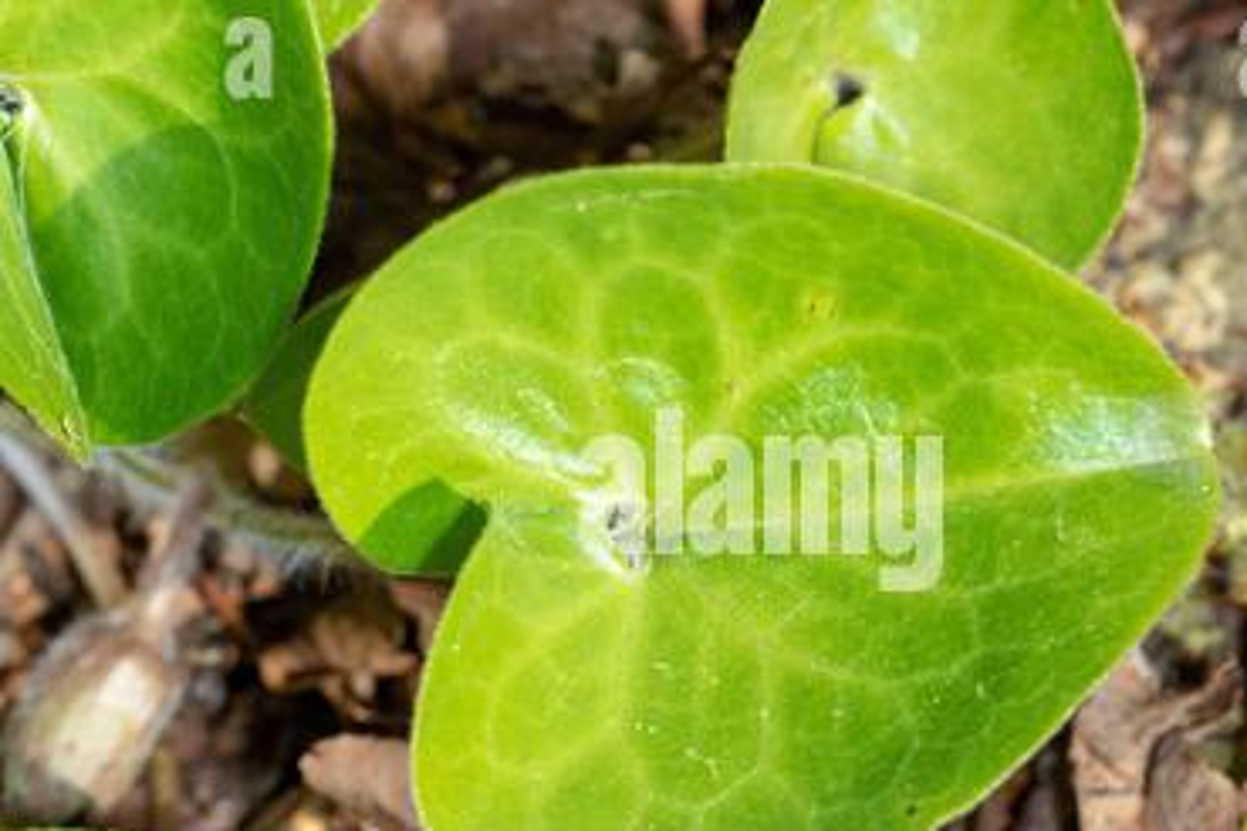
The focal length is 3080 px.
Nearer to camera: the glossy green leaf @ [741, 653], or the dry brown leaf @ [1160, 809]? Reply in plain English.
In this photo, of the glossy green leaf @ [741, 653] and the dry brown leaf @ [1160, 809], the one closer to the camera is the glossy green leaf.

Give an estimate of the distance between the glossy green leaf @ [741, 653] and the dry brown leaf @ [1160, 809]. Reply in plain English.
The vector from the glossy green leaf @ [741, 653] to the dry brown leaf @ [1160, 809] has a length of 0.050 meters.

